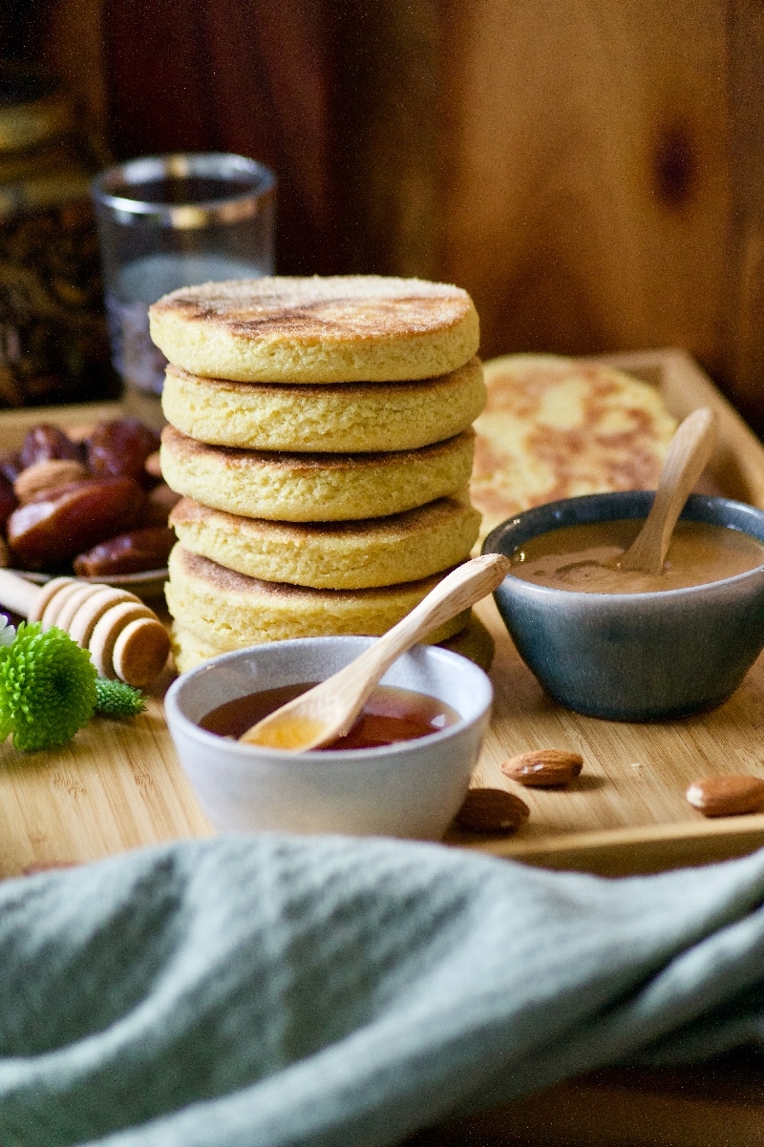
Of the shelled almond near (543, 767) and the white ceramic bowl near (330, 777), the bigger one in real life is the white ceramic bowl.
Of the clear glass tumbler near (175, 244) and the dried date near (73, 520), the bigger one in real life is the clear glass tumbler.
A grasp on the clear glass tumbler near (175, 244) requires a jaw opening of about 7.5 cm.
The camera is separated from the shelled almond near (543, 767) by 56.2 cm.
